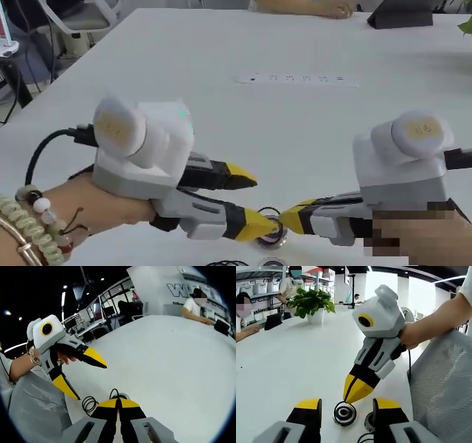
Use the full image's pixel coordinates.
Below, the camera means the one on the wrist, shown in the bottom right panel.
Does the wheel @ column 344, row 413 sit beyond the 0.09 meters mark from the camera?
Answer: yes
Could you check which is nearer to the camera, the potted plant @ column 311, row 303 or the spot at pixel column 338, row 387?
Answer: spot at pixel column 338, row 387
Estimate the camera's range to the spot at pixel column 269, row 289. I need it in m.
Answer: 1.38
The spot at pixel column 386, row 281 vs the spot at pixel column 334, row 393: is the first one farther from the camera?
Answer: yes
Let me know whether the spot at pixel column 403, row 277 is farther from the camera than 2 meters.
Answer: yes
